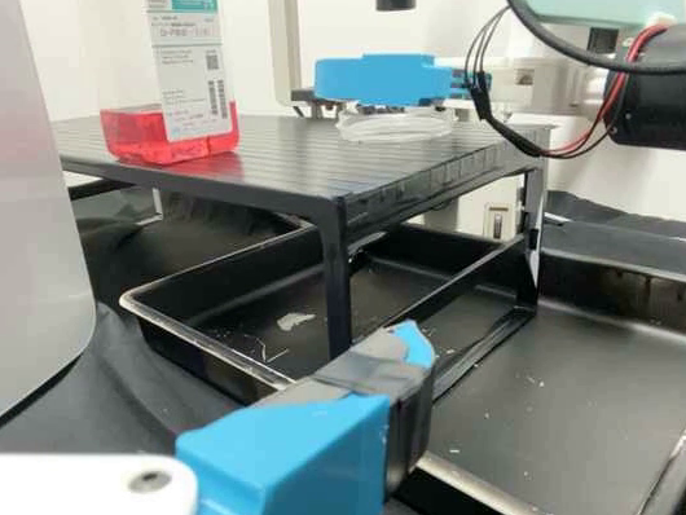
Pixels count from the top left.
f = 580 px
Input: How far from the camera would you say the spot at pixel column 571, row 419 is? Reply in plain English.
Output: Approximately 351 mm.
Input: Determine whether the spot at pixel column 540, row 467 is positioned at a distance of less than 400 mm from the camera.
Output: yes
Input: Work out whether the spot at pixel column 67, row 369 or the spot at pixel column 564, row 192 is the more distant one. Reply in plain English.
Output: That's the spot at pixel column 564, row 192.
Input: Is the spot at pixel column 618, row 452 less than 710 mm from the camera?
Output: yes
